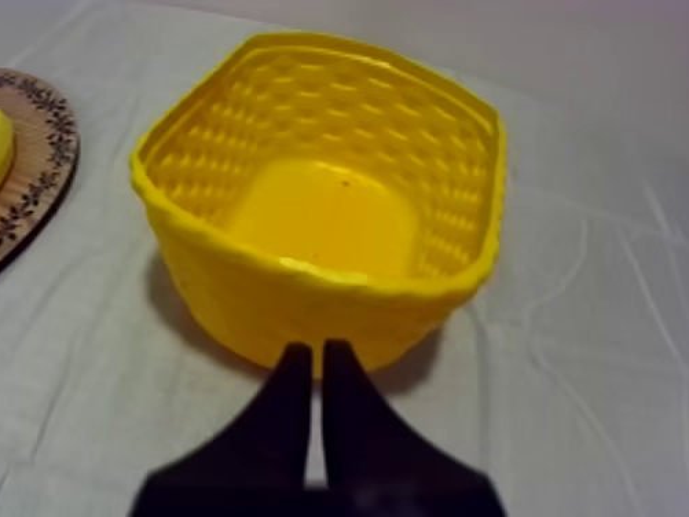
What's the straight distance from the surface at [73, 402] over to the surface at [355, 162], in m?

Roughly 0.272 m in a straight line.

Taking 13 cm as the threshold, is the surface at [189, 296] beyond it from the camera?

Yes.

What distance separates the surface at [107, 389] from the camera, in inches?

10.3 in from the camera.

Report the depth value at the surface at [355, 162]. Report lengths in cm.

Its depth is about 41.8 cm.

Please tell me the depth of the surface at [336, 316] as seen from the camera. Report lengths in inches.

Its depth is about 8.9 in.

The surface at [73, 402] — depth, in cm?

Approximately 25.1 cm.

